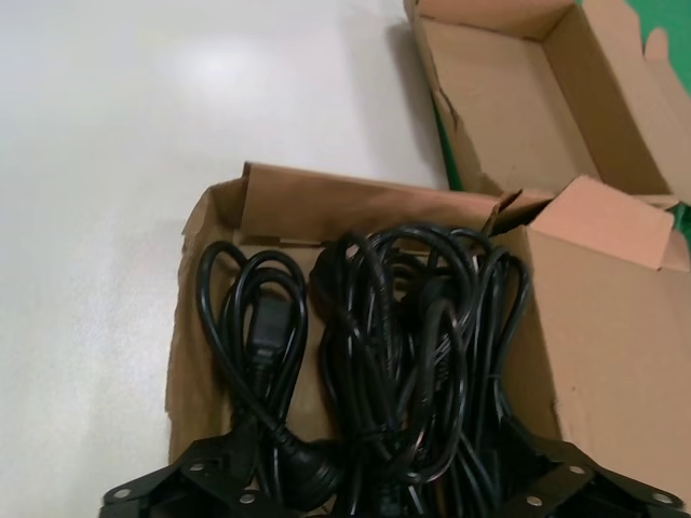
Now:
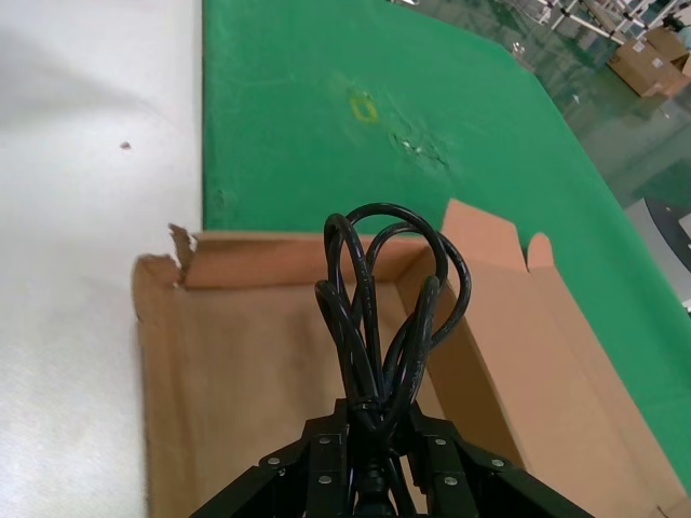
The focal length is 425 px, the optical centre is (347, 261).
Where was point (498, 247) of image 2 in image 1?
[623, 27]
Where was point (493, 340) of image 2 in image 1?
[619, 69]
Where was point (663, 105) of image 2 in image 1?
out of view
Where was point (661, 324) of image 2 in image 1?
out of view
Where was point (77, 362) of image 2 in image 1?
[360, 44]
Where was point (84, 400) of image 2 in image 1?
[368, 63]
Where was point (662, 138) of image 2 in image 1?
out of view
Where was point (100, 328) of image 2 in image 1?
[368, 31]
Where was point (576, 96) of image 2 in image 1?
out of view
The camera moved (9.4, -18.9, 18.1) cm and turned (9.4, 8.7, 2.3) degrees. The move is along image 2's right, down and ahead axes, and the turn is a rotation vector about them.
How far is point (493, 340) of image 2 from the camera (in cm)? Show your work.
Same point in image 1: (619, 69)
Lens distortion: small
Corrected for the turn = (619, 69) rotated by (-9.4, -8.7, -2.3) degrees = (518, 151)
Parallax in y = 151 - 340 = -189 px
Pixels from centre = 151 - 261 = -110 px
Depth = (focal length · move down - pixels from centre · move ahead) / parallax = (425 · (-18.9) - (-110) · 18.1) / (-189) = (-8032.5 - (-1991)) / (-189) = -6041.5 / (-189) = 32.0 cm
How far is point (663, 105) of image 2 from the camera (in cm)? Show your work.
Same point in image 1: out of view, so can't triangulate
Estimated depth ≈ 396.1 cm
